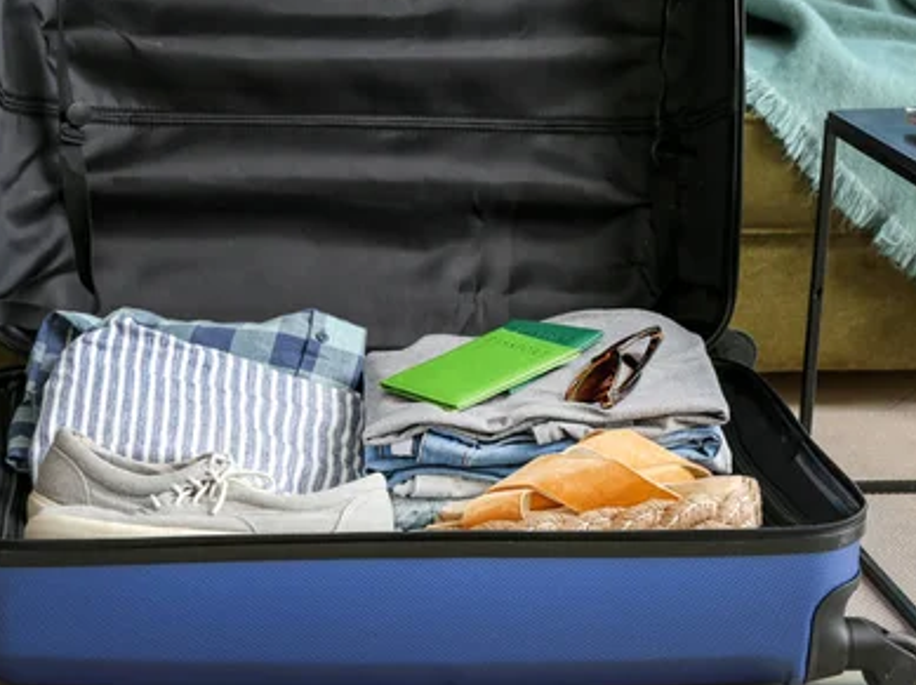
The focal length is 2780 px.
| physical length of the green notebook | 0.18 meters. |
| the white sneaker at pixel (220, 507) observed depth | 2.09 meters. |
| depth reading for the green notebook | 2.26 meters. |
| the white sneaker at pixel (220, 507) estimated length | 0.27 meters. |
